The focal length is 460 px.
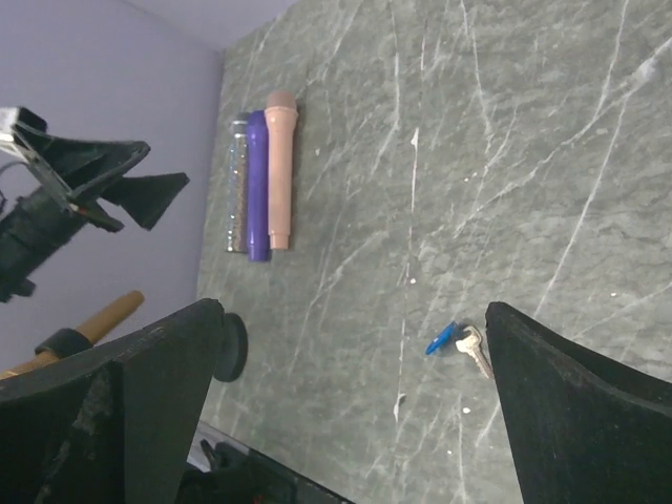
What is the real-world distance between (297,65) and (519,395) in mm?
702

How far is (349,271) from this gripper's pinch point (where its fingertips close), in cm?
42.3

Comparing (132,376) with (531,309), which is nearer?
(132,376)

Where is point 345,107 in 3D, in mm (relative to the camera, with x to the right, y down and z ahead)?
(14, -196, 619)

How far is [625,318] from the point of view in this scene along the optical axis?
334 millimetres

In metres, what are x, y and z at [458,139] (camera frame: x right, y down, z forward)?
(0.130, -0.119, 0.473)

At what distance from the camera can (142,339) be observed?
10.6cm

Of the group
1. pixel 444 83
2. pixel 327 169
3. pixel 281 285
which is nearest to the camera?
pixel 444 83

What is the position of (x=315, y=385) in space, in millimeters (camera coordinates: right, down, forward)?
(-26, 173, 592)

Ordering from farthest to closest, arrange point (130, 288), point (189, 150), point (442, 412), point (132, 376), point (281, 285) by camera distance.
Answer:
point (189, 150) > point (130, 288) > point (281, 285) > point (442, 412) > point (132, 376)

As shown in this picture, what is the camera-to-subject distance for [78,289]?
78.5 cm

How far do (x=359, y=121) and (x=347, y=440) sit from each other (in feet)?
1.305

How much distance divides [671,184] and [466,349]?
21.9cm

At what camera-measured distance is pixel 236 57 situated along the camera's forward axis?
0.882 meters

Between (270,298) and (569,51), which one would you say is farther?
(270,298)

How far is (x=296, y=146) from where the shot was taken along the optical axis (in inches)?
27.27

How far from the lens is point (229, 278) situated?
789 mm

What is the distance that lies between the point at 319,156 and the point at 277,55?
0.244 meters

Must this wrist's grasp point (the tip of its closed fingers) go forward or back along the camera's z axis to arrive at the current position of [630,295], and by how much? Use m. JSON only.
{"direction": "forward", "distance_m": 0.185}

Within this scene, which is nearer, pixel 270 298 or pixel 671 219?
pixel 671 219

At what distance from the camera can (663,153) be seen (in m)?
0.328

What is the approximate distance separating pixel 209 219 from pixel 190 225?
5.5 centimetres

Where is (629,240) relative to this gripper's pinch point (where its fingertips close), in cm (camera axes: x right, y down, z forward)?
(22.4, -2.7, 18.9)

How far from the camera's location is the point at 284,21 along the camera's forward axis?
770 mm

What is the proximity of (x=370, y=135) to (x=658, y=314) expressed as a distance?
37.6 cm

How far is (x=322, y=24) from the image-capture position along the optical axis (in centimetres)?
68.4

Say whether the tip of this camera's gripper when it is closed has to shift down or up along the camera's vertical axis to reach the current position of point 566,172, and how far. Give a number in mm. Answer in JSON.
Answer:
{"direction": "up", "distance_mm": 87}
